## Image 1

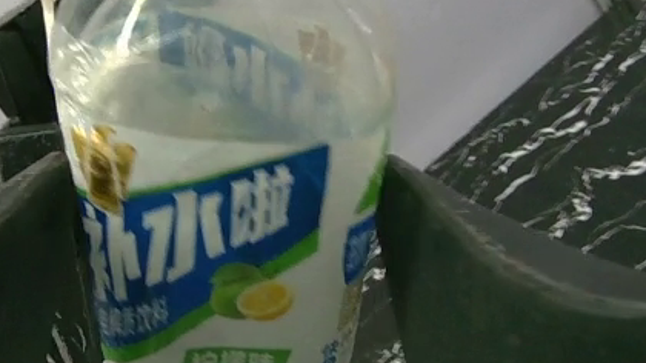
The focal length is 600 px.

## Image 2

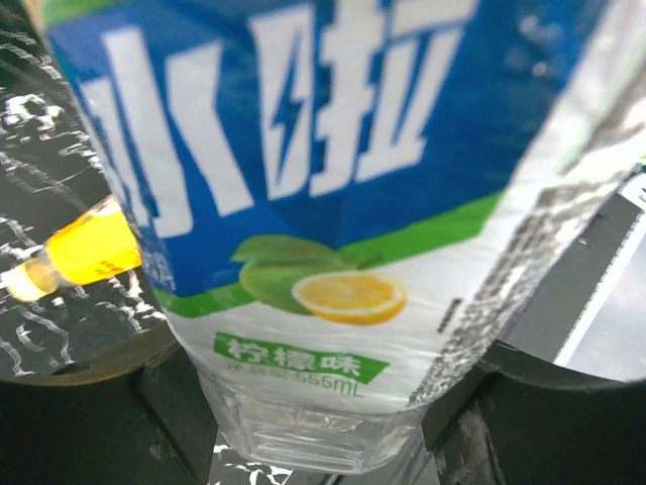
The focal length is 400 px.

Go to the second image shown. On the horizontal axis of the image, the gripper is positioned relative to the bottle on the right.
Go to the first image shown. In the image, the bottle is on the left.
